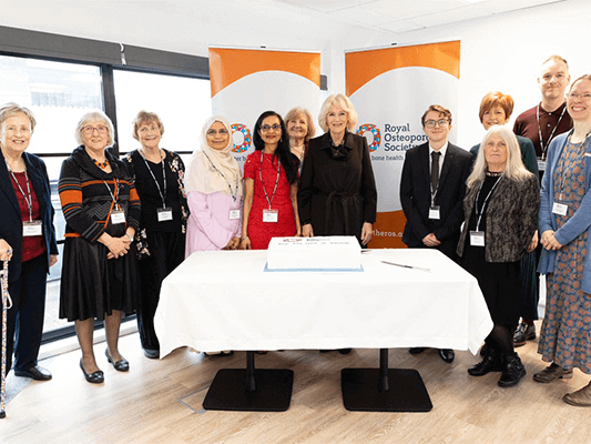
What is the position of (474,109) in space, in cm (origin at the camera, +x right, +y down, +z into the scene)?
(173, -109, 465)

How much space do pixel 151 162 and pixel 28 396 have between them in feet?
5.24

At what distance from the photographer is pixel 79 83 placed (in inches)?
146

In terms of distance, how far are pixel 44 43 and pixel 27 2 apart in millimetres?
270

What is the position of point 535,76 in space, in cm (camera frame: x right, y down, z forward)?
(214, -130, 427)

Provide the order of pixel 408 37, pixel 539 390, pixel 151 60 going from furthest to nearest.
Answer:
pixel 408 37
pixel 151 60
pixel 539 390

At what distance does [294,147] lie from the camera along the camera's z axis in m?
3.49

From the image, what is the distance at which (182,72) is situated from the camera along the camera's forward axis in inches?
161

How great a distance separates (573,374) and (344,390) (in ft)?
4.80

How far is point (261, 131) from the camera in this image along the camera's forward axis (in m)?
3.19

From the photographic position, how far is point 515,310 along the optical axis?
108 inches

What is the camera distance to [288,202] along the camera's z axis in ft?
10.7

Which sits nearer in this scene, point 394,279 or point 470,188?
point 394,279

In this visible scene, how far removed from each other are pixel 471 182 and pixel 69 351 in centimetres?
305

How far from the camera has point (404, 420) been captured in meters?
2.45

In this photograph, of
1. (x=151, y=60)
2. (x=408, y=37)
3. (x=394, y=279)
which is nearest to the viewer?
(x=394, y=279)

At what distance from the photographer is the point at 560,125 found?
3.16 meters

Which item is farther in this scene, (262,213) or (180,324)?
(262,213)

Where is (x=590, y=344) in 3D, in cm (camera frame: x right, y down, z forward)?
(155, 64, 252)

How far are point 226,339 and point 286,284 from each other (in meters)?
0.39

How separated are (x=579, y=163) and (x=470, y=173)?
2.02 feet

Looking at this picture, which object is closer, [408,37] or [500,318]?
[500,318]

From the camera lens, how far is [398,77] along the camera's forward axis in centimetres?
373
